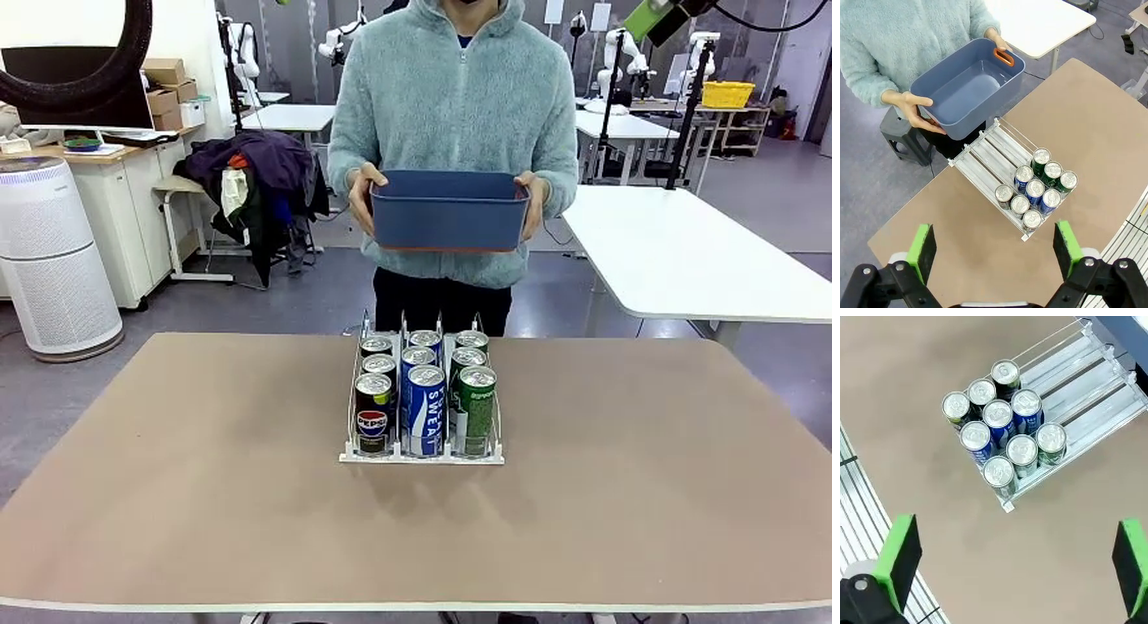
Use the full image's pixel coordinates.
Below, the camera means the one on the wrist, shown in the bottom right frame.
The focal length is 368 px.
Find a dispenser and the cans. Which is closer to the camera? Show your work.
Dispenser: at (1088, 380), depth ~ 77.4 cm
Cans: at (998, 431), depth ~ 63.2 cm
Depths: 63.2 < 77.4
Answer: cans
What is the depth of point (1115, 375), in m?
0.772
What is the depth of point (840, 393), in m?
0.828
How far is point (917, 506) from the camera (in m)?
0.726
